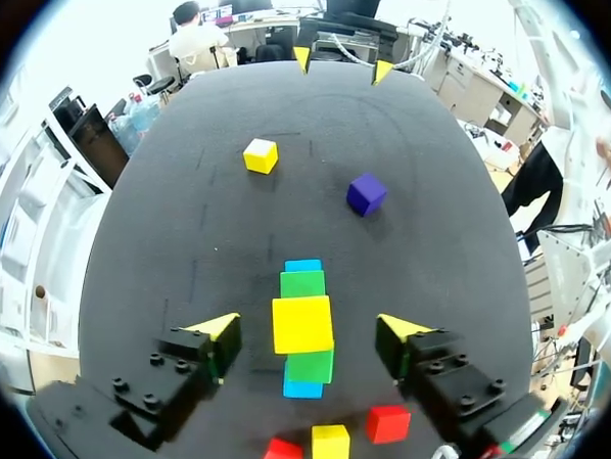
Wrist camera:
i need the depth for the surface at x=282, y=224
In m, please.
~0.23m
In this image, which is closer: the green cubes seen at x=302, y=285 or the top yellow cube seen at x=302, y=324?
the top yellow cube
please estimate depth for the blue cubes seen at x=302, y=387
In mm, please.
~133mm
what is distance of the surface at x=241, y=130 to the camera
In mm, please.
~310mm
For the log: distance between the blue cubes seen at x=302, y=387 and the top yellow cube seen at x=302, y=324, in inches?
~3in
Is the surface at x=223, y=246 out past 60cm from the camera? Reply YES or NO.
NO
